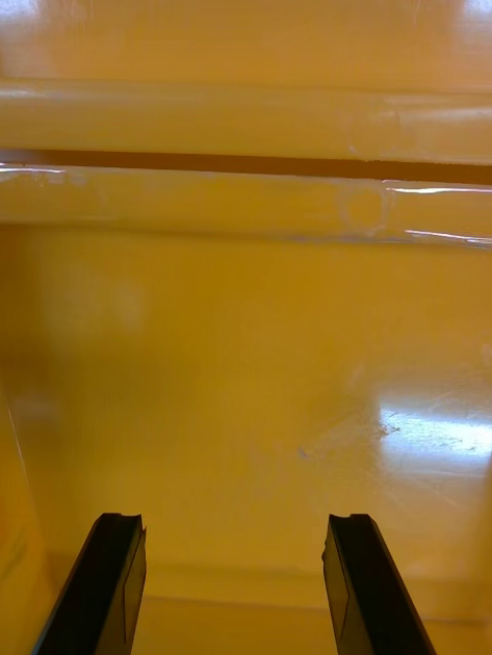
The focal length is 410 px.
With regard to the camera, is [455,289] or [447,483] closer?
[455,289]

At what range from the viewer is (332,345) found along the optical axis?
7.53 inches

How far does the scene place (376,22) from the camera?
0.452 feet

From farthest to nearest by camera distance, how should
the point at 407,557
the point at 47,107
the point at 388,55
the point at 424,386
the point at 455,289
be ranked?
the point at 407,557, the point at 424,386, the point at 455,289, the point at 388,55, the point at 47,107

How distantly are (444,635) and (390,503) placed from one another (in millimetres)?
120

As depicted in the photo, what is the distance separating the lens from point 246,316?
18.6cm

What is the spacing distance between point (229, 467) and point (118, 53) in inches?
7.71

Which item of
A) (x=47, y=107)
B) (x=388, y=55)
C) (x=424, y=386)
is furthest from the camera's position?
(x=424, y=386)

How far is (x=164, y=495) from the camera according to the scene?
236 millimetres

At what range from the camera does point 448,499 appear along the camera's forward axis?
23.1 cm

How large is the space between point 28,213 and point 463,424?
0.694ft

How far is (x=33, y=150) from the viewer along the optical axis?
0.099 metres

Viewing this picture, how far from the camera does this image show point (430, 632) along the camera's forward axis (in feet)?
0.892

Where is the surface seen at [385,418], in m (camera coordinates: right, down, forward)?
(0.070, 0.046, 0.208)

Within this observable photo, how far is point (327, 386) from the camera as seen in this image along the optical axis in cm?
20.1

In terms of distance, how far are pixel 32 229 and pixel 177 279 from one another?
6.5 centimetres

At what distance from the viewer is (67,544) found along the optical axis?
0.845 feet

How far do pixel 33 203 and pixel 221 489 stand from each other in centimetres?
18.3

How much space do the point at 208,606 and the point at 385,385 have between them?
20.2cm

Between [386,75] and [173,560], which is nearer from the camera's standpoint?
[386,75]

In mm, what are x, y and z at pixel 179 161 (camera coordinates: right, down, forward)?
(-16, -40, 100)

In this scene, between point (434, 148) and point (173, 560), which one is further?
point (173, 560)

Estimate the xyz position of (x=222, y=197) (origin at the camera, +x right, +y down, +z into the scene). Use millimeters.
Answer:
(-6, -33, 102)
